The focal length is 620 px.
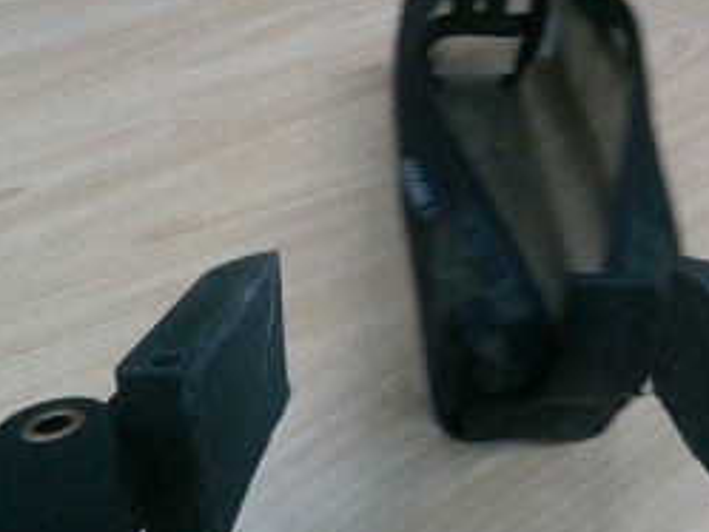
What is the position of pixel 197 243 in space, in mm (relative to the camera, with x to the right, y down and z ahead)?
(-60, -9, 247)

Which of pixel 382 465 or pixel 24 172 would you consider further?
pixel 24 172

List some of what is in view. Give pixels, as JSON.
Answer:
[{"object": "black pencil case", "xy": [533, 206]}]

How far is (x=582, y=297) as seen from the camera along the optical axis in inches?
4.55

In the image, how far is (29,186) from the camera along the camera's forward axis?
0.272 metres

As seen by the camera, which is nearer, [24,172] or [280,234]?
[280,234]

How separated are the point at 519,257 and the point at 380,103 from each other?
0.582 ft

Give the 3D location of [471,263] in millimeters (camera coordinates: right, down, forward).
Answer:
(28, -1, 147)

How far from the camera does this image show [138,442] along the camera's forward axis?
7.2 cm

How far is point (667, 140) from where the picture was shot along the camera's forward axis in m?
0.279

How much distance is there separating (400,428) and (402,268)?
6.5cm

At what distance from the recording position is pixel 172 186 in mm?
269

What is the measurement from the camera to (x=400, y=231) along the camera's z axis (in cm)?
24.7

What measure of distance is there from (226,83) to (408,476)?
217 millimetres

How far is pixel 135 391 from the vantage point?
2.78 inches

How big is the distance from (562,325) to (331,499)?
91 millimetres

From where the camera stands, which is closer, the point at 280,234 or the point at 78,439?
the point at 78,439

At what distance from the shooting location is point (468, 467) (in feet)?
0.604
